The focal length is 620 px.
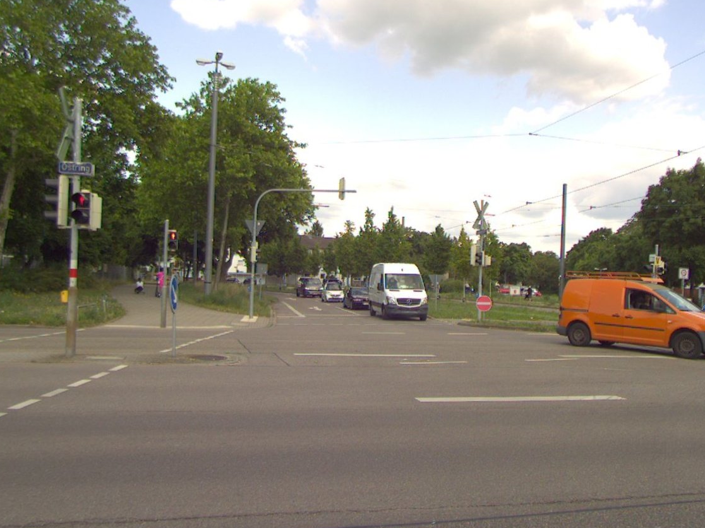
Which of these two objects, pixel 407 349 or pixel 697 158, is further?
pixel 697 158

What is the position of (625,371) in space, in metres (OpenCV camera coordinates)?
(4.59, 1.75, 10.62)

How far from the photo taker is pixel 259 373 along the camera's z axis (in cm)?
924

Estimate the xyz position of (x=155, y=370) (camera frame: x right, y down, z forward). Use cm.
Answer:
(-291, 152, 905)

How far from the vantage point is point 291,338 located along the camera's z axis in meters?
14.9

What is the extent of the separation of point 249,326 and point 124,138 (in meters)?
9.62

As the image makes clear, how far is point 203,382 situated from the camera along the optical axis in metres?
8.24

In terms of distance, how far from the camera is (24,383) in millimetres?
7642

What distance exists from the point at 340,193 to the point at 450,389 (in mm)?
18792

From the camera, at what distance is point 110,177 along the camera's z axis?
42.1 meters

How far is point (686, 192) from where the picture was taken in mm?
51869

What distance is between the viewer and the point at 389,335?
55.2ft

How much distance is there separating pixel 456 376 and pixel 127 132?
60.9ft

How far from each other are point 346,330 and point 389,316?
314 inches

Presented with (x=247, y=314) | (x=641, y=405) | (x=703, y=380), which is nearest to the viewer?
(x=641, y=405)

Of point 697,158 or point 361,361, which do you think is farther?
point 697,158

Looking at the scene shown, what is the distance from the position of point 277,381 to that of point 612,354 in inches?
318

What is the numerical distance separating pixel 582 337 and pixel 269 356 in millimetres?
10857

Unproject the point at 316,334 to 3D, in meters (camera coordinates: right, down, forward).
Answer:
(-0.97, 1.82, 16.63)

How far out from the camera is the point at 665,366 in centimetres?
1162

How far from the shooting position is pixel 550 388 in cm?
877

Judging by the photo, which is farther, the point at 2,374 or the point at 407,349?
the point at 407,349

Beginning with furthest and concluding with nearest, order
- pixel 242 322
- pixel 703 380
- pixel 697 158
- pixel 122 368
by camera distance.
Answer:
pixel 697 158 > pixel 242 322 > pixel 703 380 > pixel 122 368
